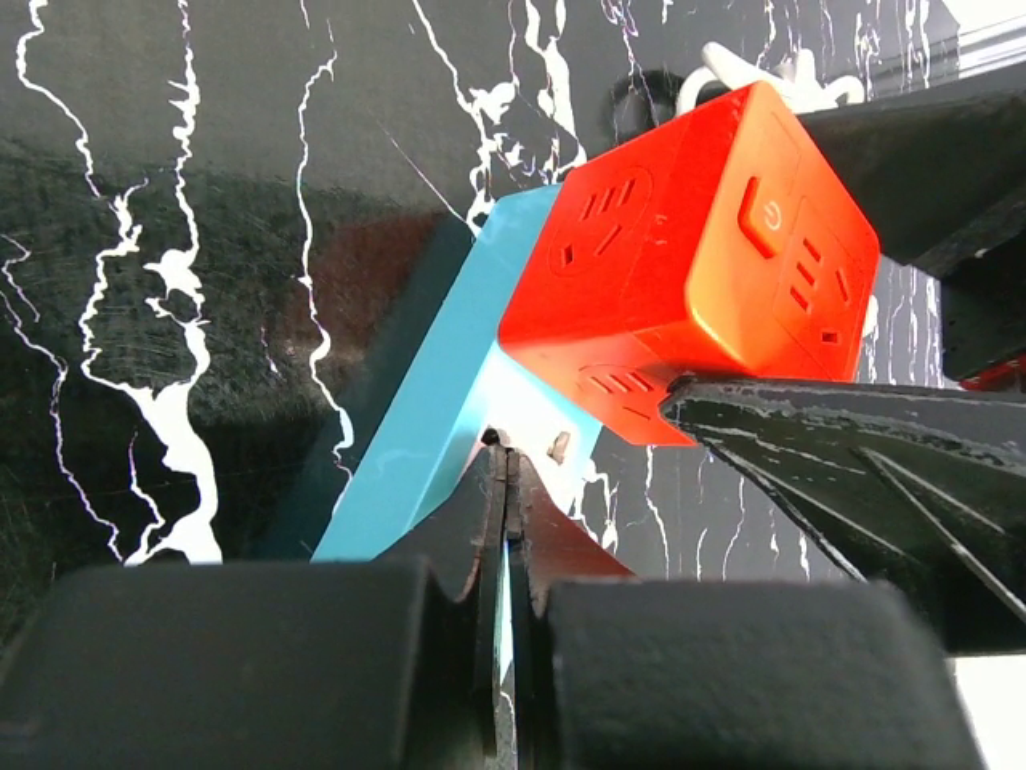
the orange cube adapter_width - 8.5 centimetres
